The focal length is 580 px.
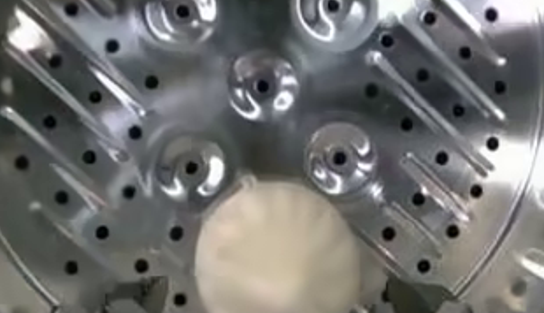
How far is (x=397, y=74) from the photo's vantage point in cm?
28.8

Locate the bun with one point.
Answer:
(278, 261)

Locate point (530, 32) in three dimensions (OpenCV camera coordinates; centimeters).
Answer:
(12.8, -6.2, 28.9)

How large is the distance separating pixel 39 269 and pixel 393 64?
198 millimetres

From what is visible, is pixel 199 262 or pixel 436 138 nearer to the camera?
pixel 199 262

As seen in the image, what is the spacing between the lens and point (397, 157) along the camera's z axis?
0.292 m

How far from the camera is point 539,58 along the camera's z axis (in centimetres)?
28.9

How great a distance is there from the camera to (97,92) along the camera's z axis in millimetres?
267

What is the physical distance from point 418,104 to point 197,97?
0.110 meters

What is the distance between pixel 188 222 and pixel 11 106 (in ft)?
0.325

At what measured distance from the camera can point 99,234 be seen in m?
0.273

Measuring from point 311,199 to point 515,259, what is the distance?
0.105m

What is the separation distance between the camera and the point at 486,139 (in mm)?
299

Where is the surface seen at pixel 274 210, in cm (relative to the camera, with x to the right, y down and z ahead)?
(0.1, 2.3, 24.9)

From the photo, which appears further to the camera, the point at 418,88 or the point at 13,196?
the point at 418,88

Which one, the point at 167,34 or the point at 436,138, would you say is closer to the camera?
the point at 167,34

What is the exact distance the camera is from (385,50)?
11.23 inches

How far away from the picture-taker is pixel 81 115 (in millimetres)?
267
